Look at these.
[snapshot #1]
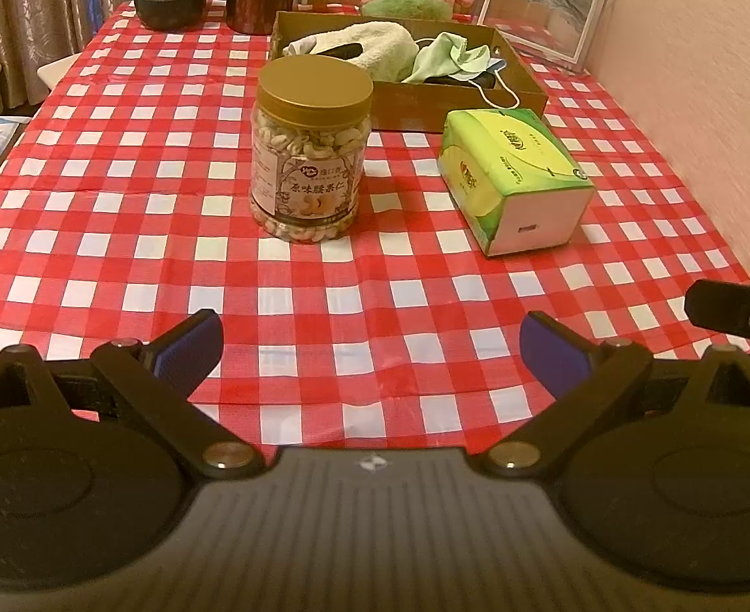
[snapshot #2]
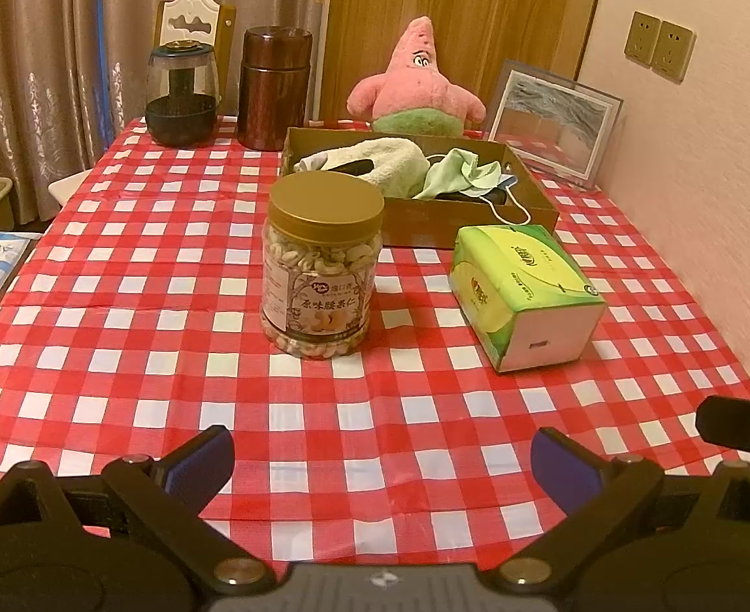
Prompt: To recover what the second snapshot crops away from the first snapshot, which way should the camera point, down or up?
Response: down

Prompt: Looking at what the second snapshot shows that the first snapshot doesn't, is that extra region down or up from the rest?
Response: up

